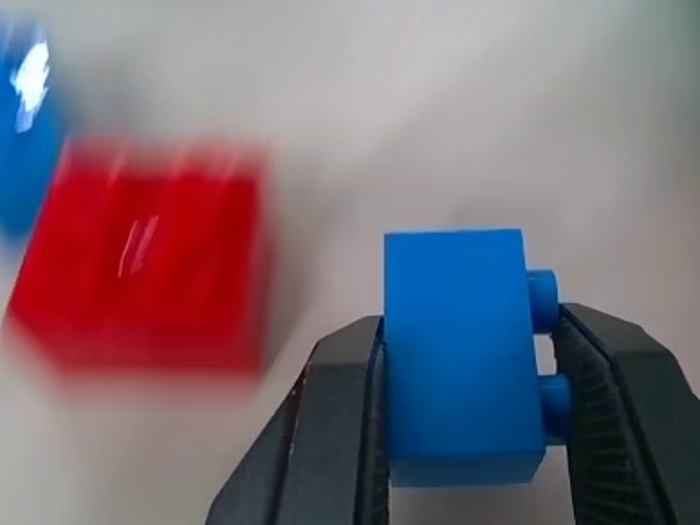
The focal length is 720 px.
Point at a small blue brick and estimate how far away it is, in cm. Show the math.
Location: (464, 359)
Opposite edges: (472, 230), (481, 486)
Size in pixels = sqrt((481 - 472)**2 + (486 - 230)**2) = 256 px
True size ~ 3.5 cm
Distance = focal length * true size / size in pixels = 720 * 3.5 / 256 = 9.8 cm
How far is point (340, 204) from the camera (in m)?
0.132
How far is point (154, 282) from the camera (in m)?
0.102
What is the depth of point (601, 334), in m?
0.085
